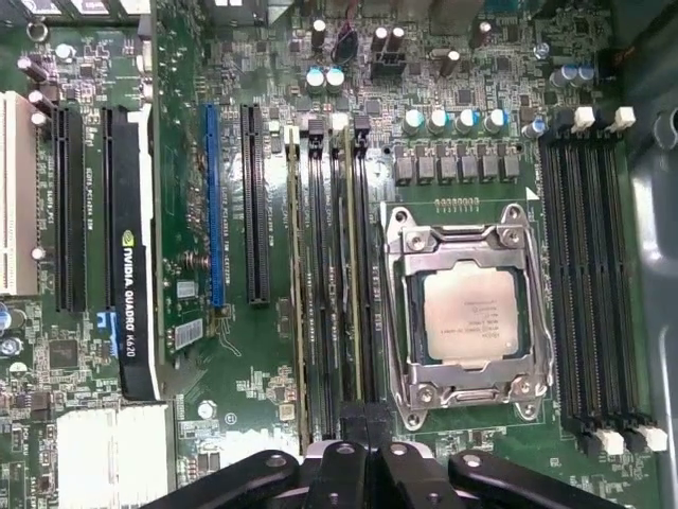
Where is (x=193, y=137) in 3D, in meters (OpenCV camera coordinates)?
(-0.056, -0.047, 0.160)

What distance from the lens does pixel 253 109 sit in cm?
19.0

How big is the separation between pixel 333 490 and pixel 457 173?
15.5 centimetres

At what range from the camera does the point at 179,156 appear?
142 mm

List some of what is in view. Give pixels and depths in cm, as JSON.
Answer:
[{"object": "black graphics card", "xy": [132, 266], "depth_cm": 12.1}, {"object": "processor socket", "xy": [466, 308], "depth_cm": 19.2}]

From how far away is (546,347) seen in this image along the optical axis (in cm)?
19.7

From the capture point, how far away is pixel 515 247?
0.198 meters

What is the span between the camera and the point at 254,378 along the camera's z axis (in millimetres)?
190

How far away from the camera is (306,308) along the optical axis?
19.2 centimetres

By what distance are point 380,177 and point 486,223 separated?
56 millimetres

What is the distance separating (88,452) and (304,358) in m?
0.097

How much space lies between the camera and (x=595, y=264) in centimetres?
20.1

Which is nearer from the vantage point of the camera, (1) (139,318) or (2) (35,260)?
(1) (139,318)

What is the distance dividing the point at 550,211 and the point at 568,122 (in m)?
0.042

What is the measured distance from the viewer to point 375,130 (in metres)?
0.201

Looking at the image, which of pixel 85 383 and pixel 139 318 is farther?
pixel 85 383

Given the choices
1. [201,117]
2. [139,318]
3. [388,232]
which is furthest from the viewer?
[388,232]

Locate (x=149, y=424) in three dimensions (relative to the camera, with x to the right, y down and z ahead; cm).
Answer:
(-8.0, 7.0, 17.7)
